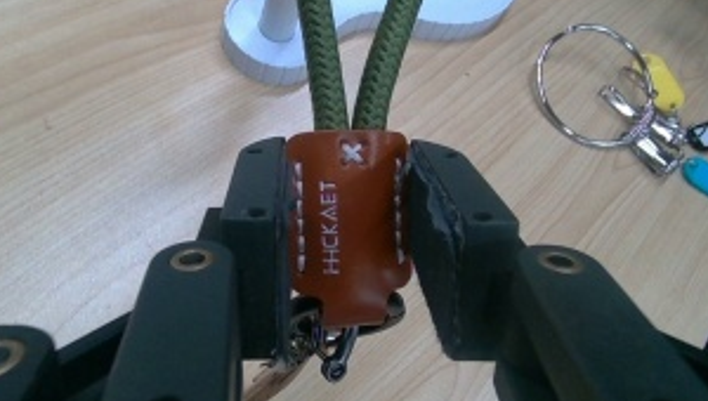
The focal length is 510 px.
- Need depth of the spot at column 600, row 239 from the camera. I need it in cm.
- That's 31.3 cm.
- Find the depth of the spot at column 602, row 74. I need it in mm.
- Roughly 379 mm.
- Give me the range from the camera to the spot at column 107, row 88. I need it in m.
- It's 0.243 m away.
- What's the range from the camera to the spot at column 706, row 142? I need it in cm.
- Roughly 38.1 cm from the viewpoint.
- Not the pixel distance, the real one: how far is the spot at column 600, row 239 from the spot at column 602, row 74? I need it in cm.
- Approximately 13.5 cm.
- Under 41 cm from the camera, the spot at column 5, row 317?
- yes
